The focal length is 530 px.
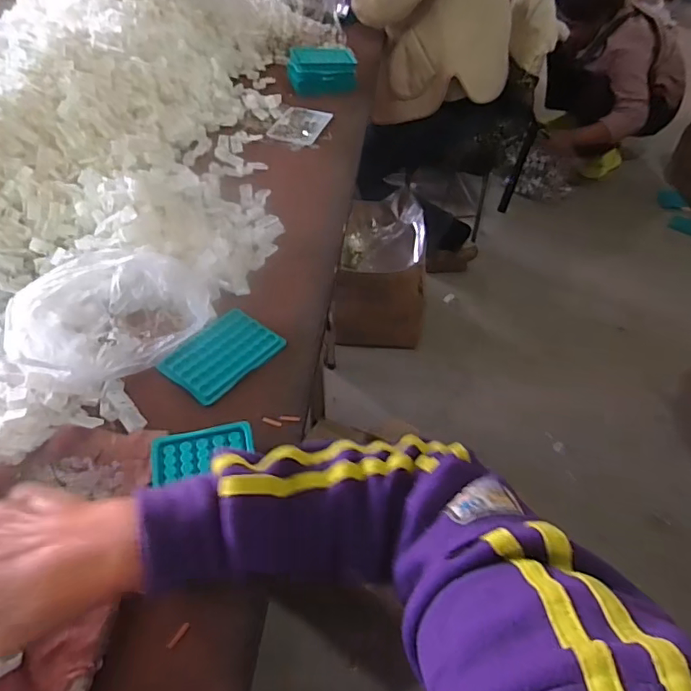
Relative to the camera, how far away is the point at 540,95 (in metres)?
2.41

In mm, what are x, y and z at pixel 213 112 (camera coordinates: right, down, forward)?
(-257, -455, 1029)

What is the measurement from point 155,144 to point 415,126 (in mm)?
967

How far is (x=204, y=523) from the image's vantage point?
0.28 metres

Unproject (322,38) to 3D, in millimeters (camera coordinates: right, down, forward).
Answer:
(-56, -750, 1290)

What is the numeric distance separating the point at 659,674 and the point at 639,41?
219.7cm

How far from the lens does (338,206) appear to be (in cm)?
83.3

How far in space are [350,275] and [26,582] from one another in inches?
44.77

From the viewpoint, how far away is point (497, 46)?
1.40m

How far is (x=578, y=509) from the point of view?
1.43m

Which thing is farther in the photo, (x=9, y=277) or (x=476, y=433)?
(x=476, y=433)

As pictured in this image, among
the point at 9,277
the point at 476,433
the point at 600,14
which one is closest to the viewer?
the point at 9,277

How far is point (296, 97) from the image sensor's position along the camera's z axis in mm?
1132

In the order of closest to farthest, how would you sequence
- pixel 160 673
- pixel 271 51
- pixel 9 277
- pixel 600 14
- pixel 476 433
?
pixel 160 673
pixel 9 277
pixel 271 51
pixel 476 433
pixel 600 14

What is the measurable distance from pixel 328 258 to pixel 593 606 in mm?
614

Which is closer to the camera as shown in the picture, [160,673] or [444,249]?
[160,673]

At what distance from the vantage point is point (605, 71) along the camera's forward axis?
5.924 ft

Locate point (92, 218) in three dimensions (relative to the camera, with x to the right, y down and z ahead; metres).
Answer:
(-0.351, -0.176, 0.731)

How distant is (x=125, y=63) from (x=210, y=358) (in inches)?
26.37

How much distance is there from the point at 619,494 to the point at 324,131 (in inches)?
46.16

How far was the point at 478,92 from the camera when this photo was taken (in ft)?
4.71

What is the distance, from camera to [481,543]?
0.25m
